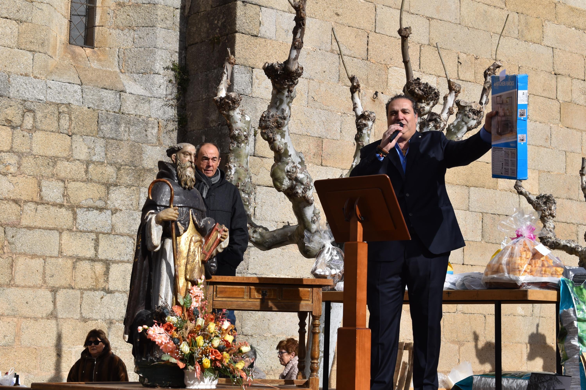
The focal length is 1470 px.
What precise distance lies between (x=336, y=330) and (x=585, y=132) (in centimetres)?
765

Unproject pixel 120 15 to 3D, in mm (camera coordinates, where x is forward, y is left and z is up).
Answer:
(14572, 1707, 1783)

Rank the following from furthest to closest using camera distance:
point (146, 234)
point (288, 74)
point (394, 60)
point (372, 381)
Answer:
point (394, 60) → point (288, 74) → point (146, 234) → point (372, 381)

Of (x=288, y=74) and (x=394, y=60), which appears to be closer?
(x=288, y=74)

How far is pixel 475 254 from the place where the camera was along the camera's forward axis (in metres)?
16.4

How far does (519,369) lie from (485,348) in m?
0.51

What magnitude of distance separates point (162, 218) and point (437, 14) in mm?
8808

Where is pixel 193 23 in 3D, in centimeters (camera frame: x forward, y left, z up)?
(1469, 99, 172)

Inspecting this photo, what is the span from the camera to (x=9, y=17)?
1324cm

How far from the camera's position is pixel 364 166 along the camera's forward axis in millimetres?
7183

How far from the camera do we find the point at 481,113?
12.4 m

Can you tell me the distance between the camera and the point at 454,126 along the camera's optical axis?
1234 cm

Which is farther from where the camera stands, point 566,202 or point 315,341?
point 566,202

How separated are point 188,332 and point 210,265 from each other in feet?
3.34

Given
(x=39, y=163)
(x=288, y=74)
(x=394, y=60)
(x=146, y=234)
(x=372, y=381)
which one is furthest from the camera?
(x=394, y=60)

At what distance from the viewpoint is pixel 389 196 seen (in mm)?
6223

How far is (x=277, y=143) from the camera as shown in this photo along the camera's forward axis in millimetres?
11039

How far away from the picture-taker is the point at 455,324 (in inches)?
623

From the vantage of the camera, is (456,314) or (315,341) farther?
(456,314)

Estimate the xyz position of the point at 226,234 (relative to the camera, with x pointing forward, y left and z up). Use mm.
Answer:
(8565, 387, -228)

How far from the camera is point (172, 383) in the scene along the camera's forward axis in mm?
7691

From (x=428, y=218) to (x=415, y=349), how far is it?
24.4 inches

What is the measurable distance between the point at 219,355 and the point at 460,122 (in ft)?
17.4
